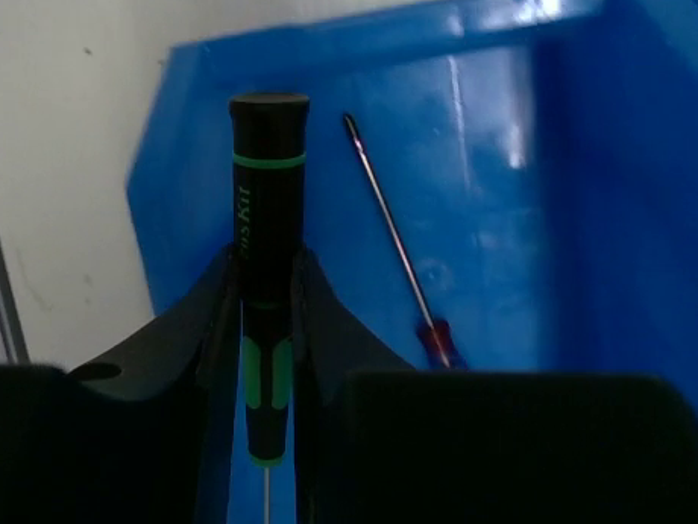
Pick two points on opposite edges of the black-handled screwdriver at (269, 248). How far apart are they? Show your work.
Actual span ≈ 9.0 cm
Opposite edges: (269, 93), (269, 467)
Span in pixels = 467 − 93 = 374 px
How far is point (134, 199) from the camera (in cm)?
15.5
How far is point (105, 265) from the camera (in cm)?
28.9
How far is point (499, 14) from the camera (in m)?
0.183
